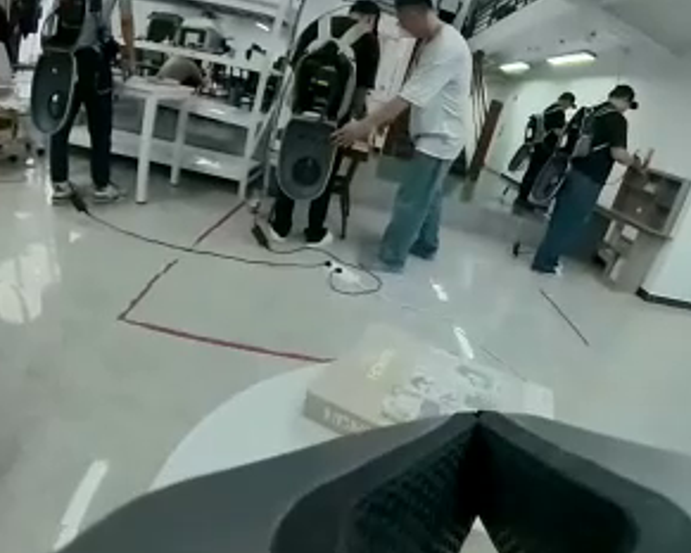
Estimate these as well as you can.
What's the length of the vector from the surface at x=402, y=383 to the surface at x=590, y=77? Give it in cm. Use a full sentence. The vector from the surface at x=402, y=383 to the surface at x=590, y=77 has a length of 548.3cm.
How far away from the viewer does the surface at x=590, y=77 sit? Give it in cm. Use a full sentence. From where the picture was taken, the surface at x=590, y=77 is about 373.0cm away.
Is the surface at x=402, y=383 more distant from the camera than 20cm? Yes.
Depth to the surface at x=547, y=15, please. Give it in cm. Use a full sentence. The surface at x=547, y=15 is at a depth of 314.0cm.
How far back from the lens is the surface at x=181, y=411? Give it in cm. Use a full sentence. In this image, the depth of the surface at x=181, y=411 is roughly 116.6cm.
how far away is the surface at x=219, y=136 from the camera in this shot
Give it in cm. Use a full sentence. Seen from the camera, the surface at x=219, y=136 lies at a depth of 389.2cm.
